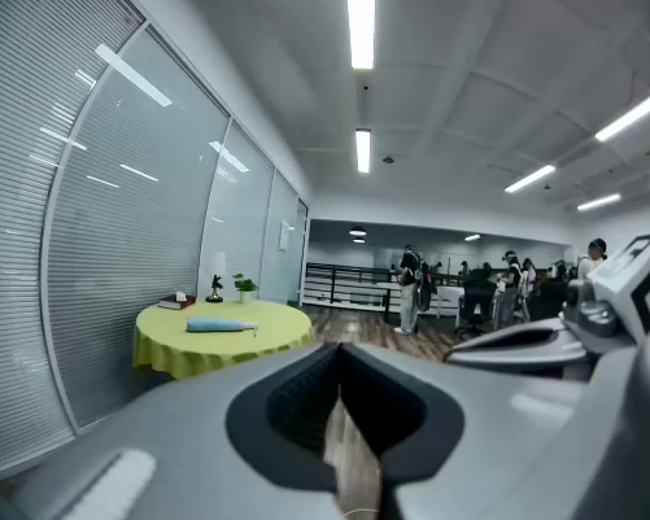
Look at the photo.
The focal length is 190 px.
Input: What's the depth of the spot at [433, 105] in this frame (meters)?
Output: It's roughly 2.350 m from the lens.
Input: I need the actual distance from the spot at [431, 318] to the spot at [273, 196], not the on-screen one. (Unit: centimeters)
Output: I'd say 398.9 cm.
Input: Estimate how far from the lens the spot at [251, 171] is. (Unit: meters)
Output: Looks like 2.042 m.
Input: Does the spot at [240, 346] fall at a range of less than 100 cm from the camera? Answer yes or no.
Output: yes
